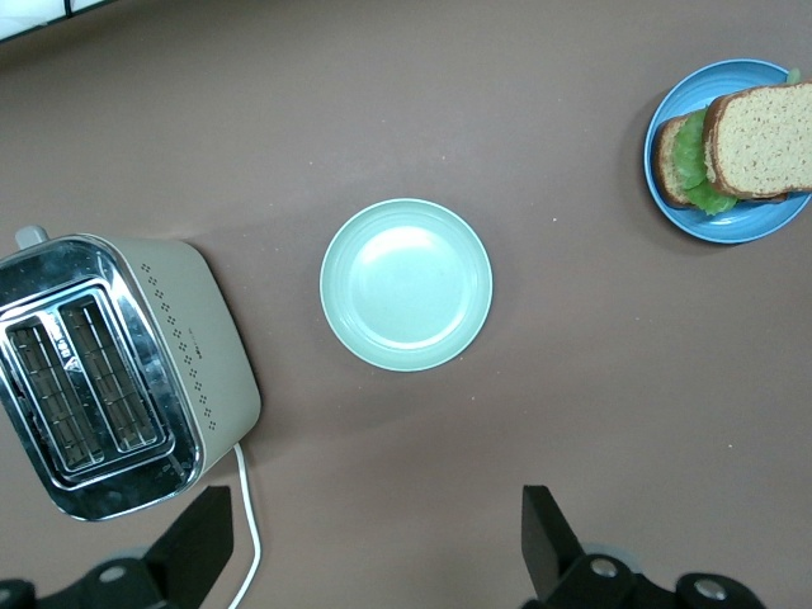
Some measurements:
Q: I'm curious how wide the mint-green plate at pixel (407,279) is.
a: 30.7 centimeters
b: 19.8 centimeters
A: b
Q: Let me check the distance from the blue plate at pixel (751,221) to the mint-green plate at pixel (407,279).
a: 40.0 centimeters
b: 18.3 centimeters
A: a
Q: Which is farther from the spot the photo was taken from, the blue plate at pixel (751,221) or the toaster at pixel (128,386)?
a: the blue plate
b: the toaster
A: a
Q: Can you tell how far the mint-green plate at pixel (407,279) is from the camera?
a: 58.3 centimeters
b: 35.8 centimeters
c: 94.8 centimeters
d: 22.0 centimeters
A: a
